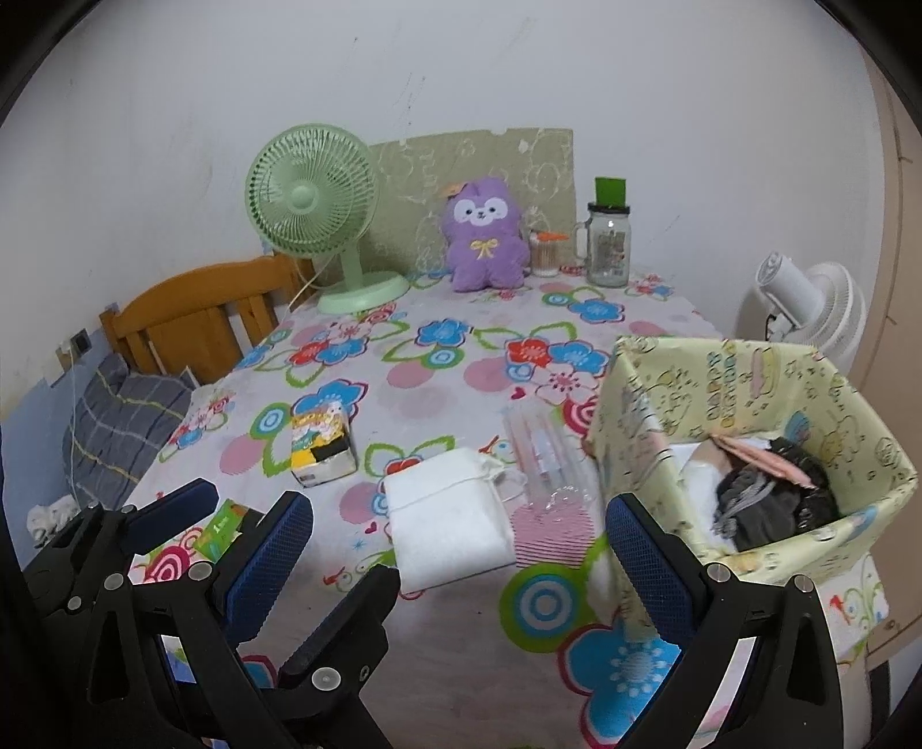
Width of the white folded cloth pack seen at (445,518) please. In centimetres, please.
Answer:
7.2 cm, roughly.
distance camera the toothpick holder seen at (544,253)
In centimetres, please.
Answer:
Looks like 58.2 cm.
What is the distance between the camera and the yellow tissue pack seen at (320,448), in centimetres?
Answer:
26.8 cm from the camera.
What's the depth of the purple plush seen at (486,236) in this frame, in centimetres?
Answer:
53.8 cm, roughly.
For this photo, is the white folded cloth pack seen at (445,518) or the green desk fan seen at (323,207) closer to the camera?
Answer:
The white folded cloth pack is nearer the lens.
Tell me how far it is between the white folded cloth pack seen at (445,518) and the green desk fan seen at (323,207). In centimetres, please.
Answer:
The distance is about 45.0 cm.
